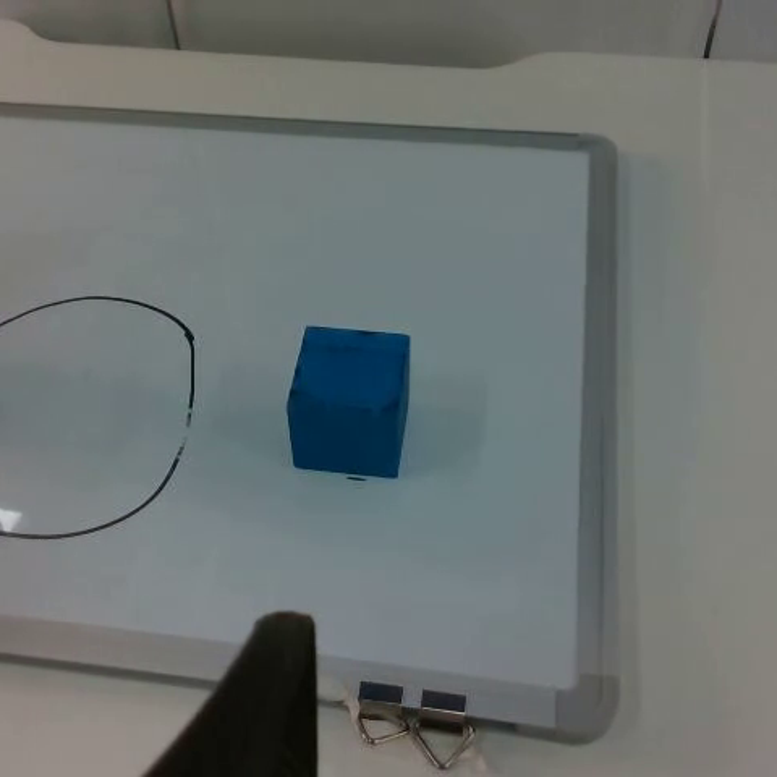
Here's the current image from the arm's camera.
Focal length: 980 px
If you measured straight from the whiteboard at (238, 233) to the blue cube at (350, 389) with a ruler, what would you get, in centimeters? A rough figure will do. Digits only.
19
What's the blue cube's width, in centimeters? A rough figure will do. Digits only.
5
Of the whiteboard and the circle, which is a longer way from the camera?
whiteboard
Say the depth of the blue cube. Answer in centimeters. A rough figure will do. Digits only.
44
